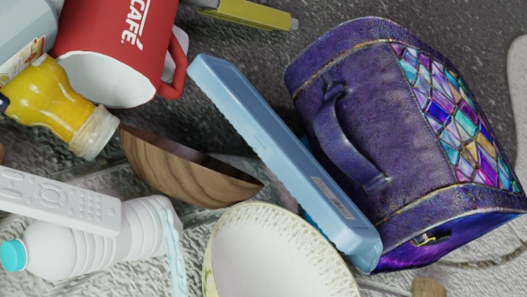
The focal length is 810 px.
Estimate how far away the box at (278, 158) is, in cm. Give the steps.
Opposite edges: (197, 55), (376, 264)
Actual size ≈ 22.5 cm
Apparent size = sqrt((376 - 197)^2 + (264 - 55)^2) = 275 px
Depth = focal length * actual size / apparent size = 810 * 22.5 / 275 = 66.3 cm
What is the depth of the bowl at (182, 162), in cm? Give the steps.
Opposite edges: (119, 130), (263, 188)
Actual size ≈ 11.9 cm
Apparent size = sqrt((263 - 119)^2 + (188 - 130)^2) = 155 px
Depth = focal length * actual size / apparent size = 810 * 11.9 / 155 = 62.2 cm
